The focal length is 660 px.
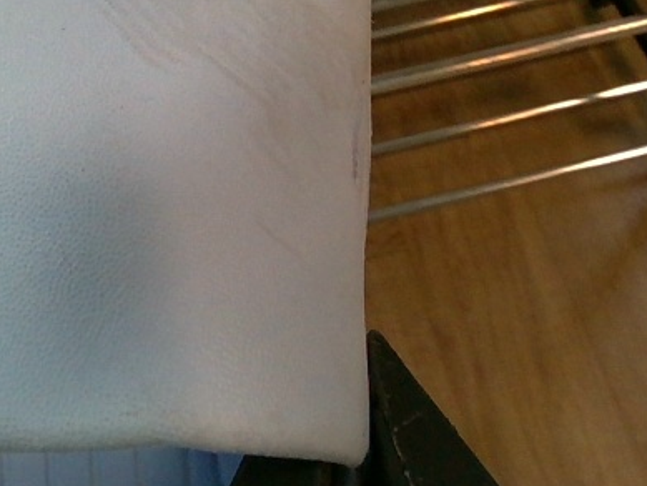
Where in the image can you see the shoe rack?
(544,47)

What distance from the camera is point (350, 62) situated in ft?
0.277

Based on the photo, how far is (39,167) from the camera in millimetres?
70

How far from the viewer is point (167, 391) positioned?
66 millimetres

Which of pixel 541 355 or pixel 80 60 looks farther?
pixel 541 355

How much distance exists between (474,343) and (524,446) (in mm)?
74

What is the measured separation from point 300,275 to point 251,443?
0.062 ft

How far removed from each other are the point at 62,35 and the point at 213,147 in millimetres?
22

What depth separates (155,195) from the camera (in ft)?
0.234

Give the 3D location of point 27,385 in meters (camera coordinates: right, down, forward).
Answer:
(-0.029, 0.014, 0.065)

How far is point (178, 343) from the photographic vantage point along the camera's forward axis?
0.223 feet

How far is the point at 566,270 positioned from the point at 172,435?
47.6 cm

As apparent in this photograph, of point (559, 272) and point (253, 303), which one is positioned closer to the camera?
point (253, 303)

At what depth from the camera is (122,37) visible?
0.075 meters

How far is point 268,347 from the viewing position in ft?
0.234

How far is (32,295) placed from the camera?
0.222 feet

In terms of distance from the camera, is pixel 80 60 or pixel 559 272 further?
pixel 559 272

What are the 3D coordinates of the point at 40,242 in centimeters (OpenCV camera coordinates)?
(-3.0, 0.0, 6.9)
